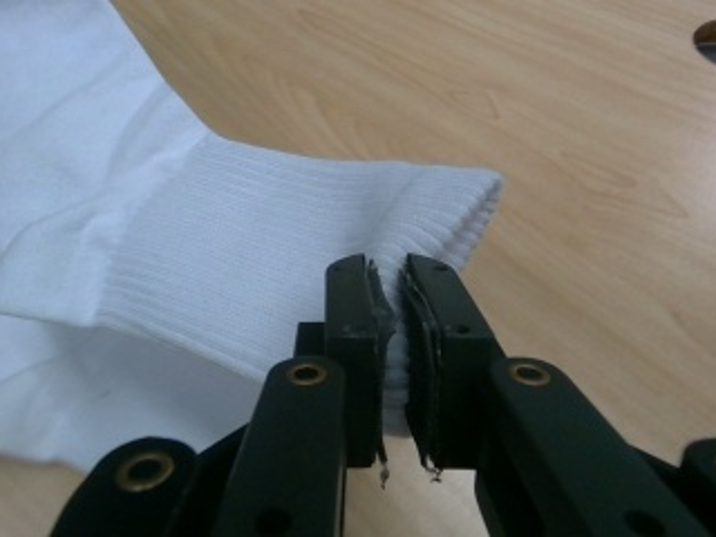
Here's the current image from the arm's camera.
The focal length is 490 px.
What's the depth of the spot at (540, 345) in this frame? 19.4 centimeters
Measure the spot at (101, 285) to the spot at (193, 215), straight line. 2.7 centimeters
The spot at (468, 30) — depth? 29.9 centimeters
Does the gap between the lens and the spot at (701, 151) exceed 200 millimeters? yes
